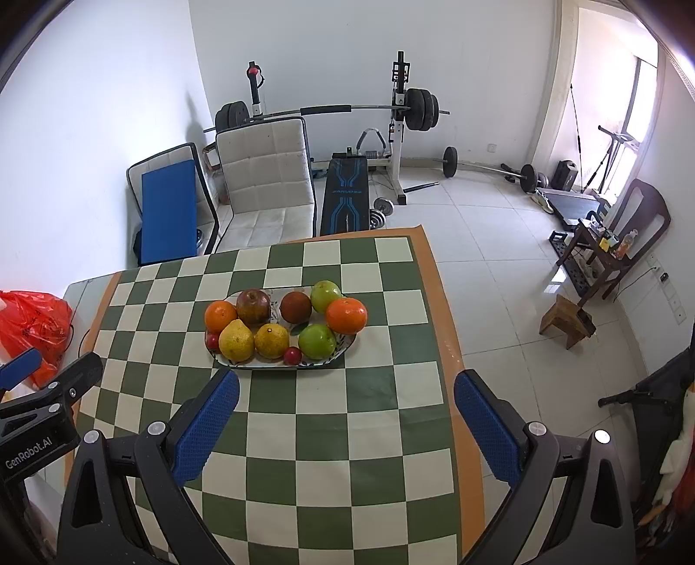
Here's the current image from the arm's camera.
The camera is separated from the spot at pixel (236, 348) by 0.39 metres.
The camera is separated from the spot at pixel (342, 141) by 1.96 metres.
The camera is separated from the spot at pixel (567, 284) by 1.39 metres.
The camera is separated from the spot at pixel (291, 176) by 1.07 metres.
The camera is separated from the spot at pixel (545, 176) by 1.92 metres.
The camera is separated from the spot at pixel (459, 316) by 1.31 metres.
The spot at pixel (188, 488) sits 0.30 metres from the camera.
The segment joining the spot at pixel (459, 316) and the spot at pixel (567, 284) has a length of 0.97 metres.
